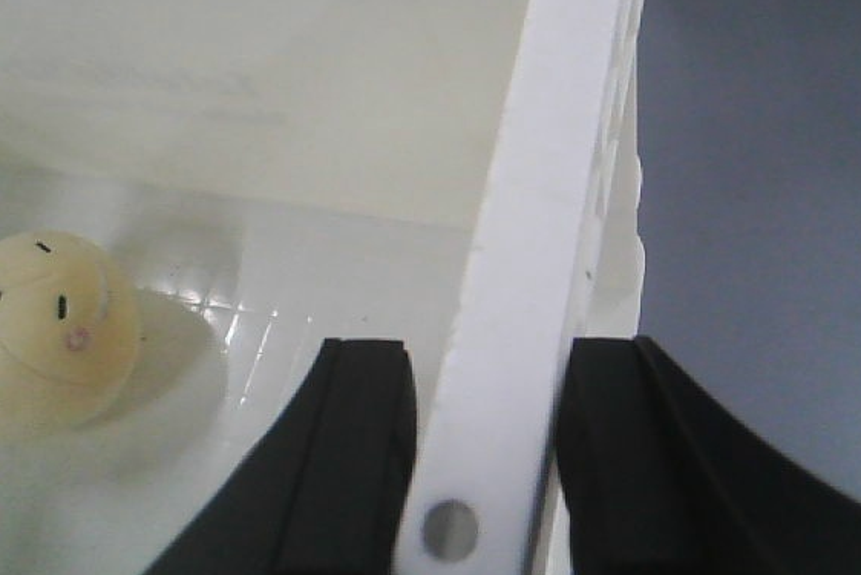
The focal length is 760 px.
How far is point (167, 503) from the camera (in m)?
0.322
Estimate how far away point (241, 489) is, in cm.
7.8
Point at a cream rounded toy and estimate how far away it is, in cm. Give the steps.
Pixel: (66, 299)
Endpoints: (68, 235), (68, 427)
Apparent size = 427 - 235 = 192 px
Real size ~ 7.7 cm
Depth = focal length * real size / apparent size = 760 * 7.7 / 192 = 30.5 cm
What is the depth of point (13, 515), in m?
0.330
